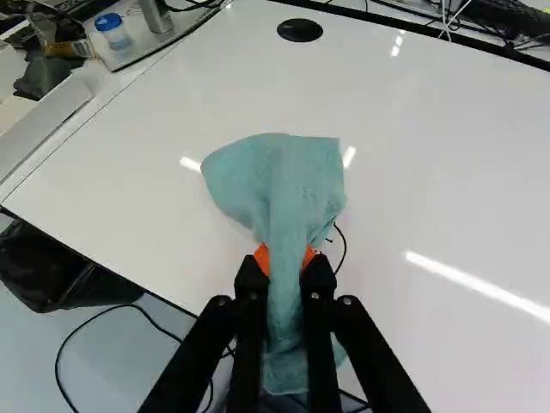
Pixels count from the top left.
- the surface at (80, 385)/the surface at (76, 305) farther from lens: surface at (80, 385)
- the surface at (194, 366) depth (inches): 4
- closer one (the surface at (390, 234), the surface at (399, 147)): surface at (390, 234)
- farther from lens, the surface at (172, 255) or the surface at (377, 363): surface at (172, 255)
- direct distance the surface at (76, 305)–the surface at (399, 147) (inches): 36
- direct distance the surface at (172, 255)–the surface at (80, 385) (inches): 42
